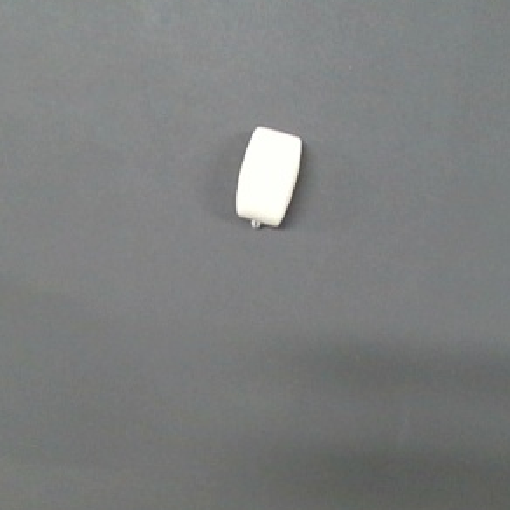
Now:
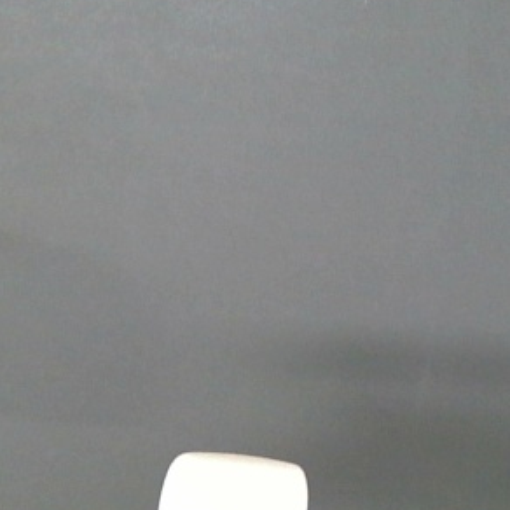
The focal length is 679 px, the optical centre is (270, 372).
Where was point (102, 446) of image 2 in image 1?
[85, 487]
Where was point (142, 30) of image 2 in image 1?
[132, 88]
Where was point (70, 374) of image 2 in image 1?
[55, 416]
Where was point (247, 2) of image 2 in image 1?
[233, 64]
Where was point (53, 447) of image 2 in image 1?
[36, 487]
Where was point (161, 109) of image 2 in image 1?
[149, 163]
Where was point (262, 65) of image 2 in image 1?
[248, 124]
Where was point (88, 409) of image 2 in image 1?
[71, 451]
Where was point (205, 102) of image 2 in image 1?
[191, 157]
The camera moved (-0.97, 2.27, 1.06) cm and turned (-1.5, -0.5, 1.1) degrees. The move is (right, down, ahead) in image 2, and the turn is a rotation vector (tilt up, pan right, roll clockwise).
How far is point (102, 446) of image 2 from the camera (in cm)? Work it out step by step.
Match in image 1: (85, 487)
Lens distortion: small
Corrected for the turn = (85, 487) rotated by (1.5, 0.5, -1.1) degrees = (94, 472)
Disparity in y = 472 - 446 = 26 px
Pixels from centre = 472 - 372 = 100 px
Depth = (focal length * move down - pixels from centre * move ahead) / disparity = (679 * 2.27 - 100 * 1.06) / 26 = (1541.33 - 106) / 26 = 1435.33 / 26 = 55.2 cm
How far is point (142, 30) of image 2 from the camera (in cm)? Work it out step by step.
Match in image 1: (132, 88)
Lens distortion: small
Corrected for the turn = (132, 88) rotated by (1.5, 0.5, -1.1) degrees = (131, 70)
Disparity in y = 70 - 30 = 40 px
Pixels from centre = 70 - 372 = -302 px
Depth = (focal length * move down - pixels from centre * move ahead) / disparity = (679 * 2.27 - (-302) * 1.06) / 40 = (1541.33 - (-320.12)) / 40 = 1861.45 / 40 = 46.5 cm
